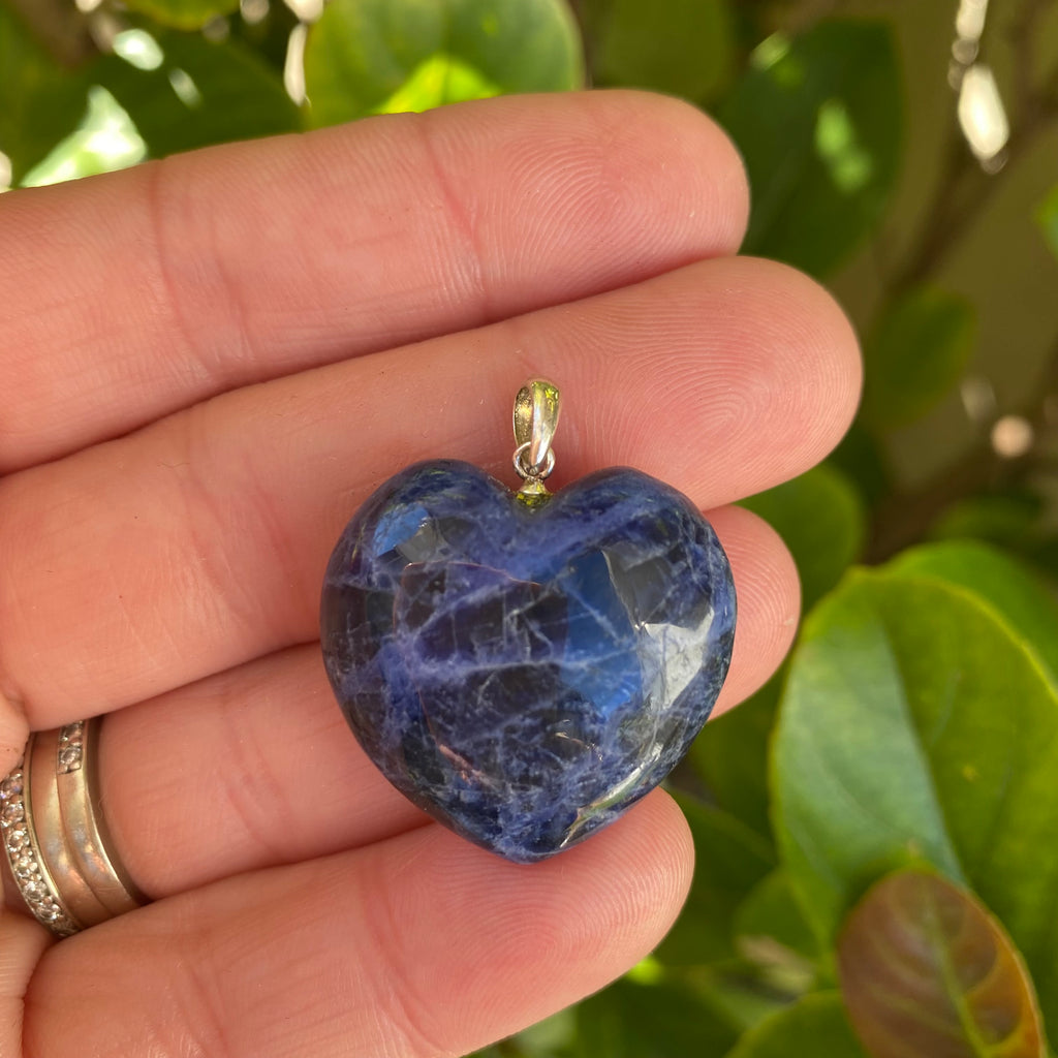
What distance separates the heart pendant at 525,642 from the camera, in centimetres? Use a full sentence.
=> The distance between the lens and the heart pendant at 525,642 is 13.7 cm.
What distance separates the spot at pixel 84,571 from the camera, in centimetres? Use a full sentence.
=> The distance between the lens and the spot at pixel 84,571 is 15.8 cm.
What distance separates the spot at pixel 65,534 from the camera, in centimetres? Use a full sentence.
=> The distance between the lens and the spot at pixel 65,534 is 15.8 cm.
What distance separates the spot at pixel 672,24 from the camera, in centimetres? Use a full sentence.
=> The distance between the lens and the spot at pixel 672,24 is 19.1 cm.
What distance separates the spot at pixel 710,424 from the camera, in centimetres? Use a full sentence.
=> The distance between the lens and the spot at pixel 710,424 is 15.2 cm.
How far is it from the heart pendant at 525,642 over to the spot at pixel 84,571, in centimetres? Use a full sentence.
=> The segment joining the heart pendant at 525,642 and the spot at pixel 84,571 has a length of 4.7 cm.
